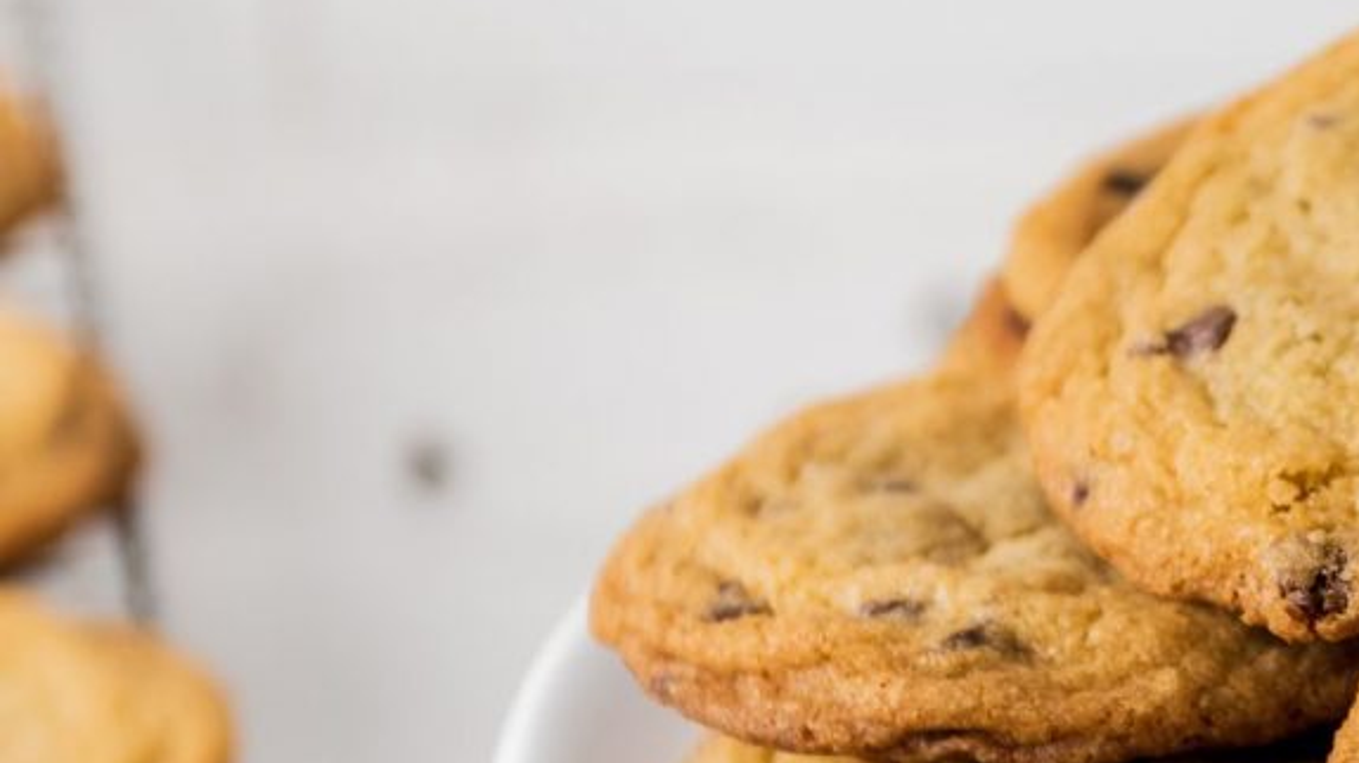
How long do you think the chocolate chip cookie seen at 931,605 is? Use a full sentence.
The estimate for the length of the chocolate chip cookie seen at 931,605 is 7.5 cm.
